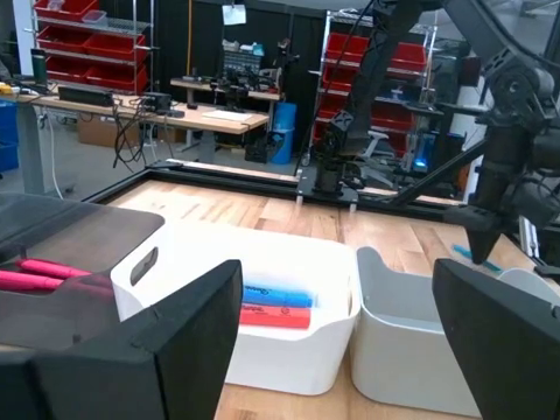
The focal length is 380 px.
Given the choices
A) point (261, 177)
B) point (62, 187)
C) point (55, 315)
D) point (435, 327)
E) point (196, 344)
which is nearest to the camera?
point (196, 344)

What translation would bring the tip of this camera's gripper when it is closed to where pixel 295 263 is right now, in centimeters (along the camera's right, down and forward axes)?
(-0.1, 3.5, 28.1)

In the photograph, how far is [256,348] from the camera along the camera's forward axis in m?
0.286

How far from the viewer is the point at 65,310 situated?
12.20 inches

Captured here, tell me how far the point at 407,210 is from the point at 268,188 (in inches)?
11.79

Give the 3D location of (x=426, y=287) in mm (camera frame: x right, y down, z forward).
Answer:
(159, 84, 398)

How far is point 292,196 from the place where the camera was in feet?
2.670

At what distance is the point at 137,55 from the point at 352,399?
379.4 centimetres

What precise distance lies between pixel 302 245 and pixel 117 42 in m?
3.795

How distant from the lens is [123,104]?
207.1 centimetres

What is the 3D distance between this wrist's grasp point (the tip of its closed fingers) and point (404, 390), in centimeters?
23.8

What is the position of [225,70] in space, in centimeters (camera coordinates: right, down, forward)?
(-47.4, -123.7, 339.9)

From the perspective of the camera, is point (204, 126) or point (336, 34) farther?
point (336, 34)

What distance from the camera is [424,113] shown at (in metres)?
3.656

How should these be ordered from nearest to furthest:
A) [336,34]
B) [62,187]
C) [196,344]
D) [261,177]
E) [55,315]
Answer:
1. [196,344]
2. [55,315]
3. [261,177]
4. [62,187]
5. [336,34]

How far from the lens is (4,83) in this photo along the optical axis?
222.5cm

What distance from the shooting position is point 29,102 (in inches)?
80.84

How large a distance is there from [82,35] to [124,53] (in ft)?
1.374

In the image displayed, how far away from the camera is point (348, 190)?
31.13 inches

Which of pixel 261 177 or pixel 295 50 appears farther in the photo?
pixel 295 50

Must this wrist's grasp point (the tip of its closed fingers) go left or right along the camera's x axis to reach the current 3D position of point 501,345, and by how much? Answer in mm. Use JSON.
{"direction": "right", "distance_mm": 27}

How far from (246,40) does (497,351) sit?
3.848 metres

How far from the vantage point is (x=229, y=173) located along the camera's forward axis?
0.872 metres

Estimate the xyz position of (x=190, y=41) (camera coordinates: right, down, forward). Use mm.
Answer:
(-814, -1552, 3543)

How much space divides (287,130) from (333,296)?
307.6 cm

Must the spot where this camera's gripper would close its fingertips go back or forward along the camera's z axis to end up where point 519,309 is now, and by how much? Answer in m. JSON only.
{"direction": "back", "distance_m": 0.039}
